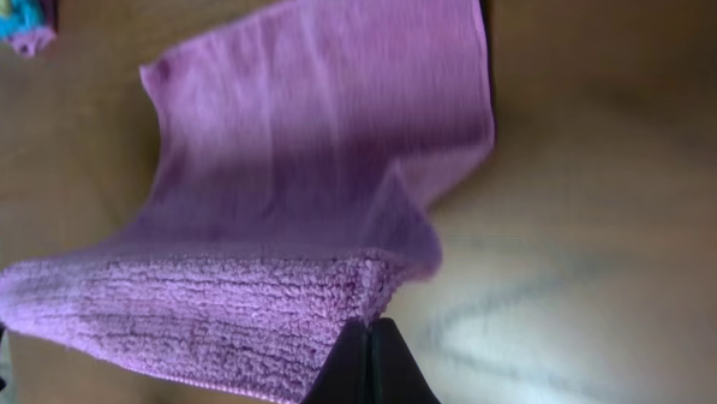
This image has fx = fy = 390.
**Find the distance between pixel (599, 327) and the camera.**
0.167 metres

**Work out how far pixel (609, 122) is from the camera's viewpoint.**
0.159 metres

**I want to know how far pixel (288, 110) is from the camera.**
0.262 metres

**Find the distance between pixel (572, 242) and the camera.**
0.171 metres

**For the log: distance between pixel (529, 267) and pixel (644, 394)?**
0.068 metres

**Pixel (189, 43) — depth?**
0.322 metres

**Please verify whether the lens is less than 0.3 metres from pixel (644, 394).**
yes

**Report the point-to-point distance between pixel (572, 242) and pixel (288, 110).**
0.186 metres

